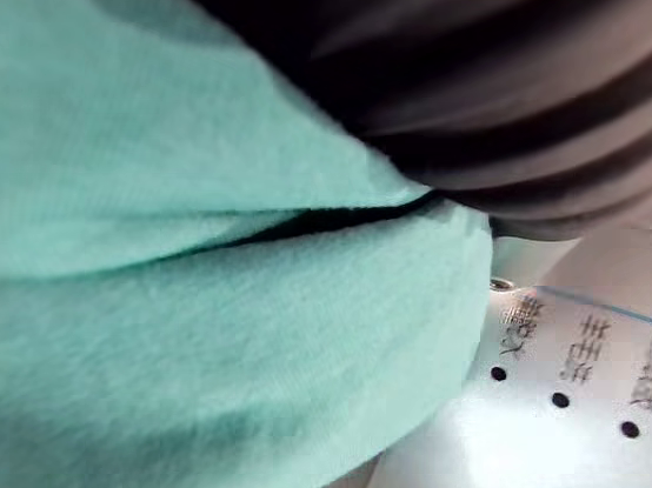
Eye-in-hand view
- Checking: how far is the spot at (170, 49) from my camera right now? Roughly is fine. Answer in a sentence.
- In this image, the depth of the spot at (170, 49) is roughly 0.05 m.
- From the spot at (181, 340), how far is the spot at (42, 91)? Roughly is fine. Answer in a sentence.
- The vector from the spot at (181, 340) to the spot at (42, 91) has a length of 0.04 m.
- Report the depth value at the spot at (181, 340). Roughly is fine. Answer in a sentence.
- In this image, the depth of the spot at (181, 340) is roughly 0.06 m.
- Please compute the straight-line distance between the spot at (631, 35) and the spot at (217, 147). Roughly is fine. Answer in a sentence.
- Between the spot at (631, 35) and the spot at (217, 147), the distance is 0.06 m.
